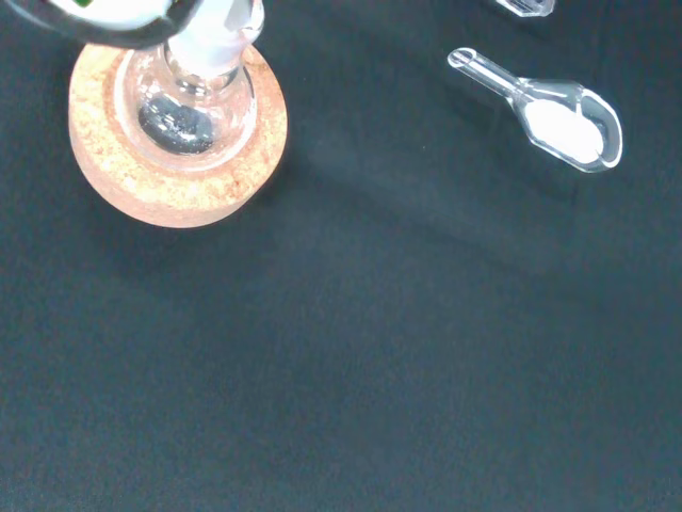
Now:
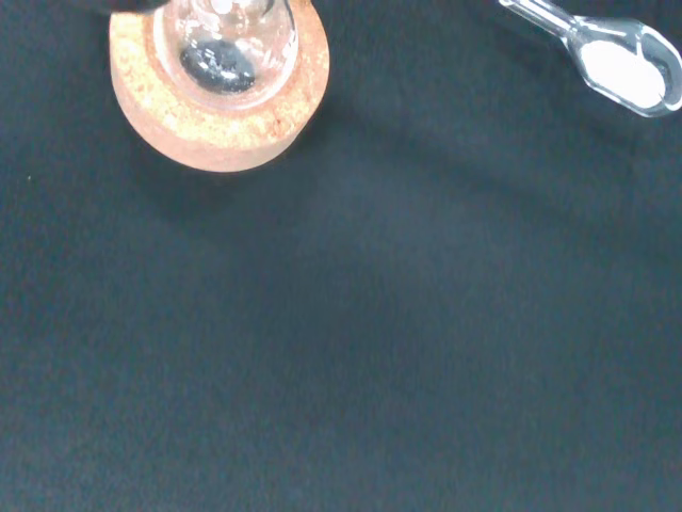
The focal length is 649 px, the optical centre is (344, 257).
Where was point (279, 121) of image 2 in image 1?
[238, 182]
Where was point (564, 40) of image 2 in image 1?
[509, 99]
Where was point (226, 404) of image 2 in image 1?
[181, 461]
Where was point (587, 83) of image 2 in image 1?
[531, 140]
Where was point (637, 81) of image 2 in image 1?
[577, 138]
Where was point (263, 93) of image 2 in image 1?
[222, 154]
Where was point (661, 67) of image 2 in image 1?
[599, 125]
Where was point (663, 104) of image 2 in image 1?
[600, 160]
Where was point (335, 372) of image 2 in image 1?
[289, 425]
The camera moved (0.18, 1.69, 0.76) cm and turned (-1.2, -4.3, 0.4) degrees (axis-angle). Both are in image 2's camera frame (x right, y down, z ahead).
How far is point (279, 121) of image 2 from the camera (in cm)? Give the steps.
In image 1: (238, 182)
Lens distortion: small
With the camera's turn undone = (238, 182) rotated by (1.2, 4.3, -0.4) degrees = (287, 170)
Shift in y = 170 − 121 = 49 px
Pixels from centre = 170 − 257 = -87 px
Depth = (focal length × move down − pixels from centre × move ahead) ÷ shift = (649 × 1.69 − (-87) × 0.76) ÷ 49 = (1096.81 − (-66.12)) ÷ 49 = 1162.93 ÷ 49 = 23.7 cm
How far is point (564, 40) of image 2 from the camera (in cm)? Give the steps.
In image 1: (509, 99)
Lens distortion: small
With the camera's turn undone = (509, 99) rotated by (1.2, 4.3, -0.4) degrees = (562, 79)
Shift in y = 79 − 40 = 39 px
Pixels from centre = 79 − 257 = -178 px
Depth = (focal length × move down − pixels from centre × move ahead) ÷ shift = (649 × 1.69 − (-178) × 0.76) ÷ 39 = (1096.81 − (-135.28)) ÷ 39 = 1232.09 ÷ 39 = 31.6 cm
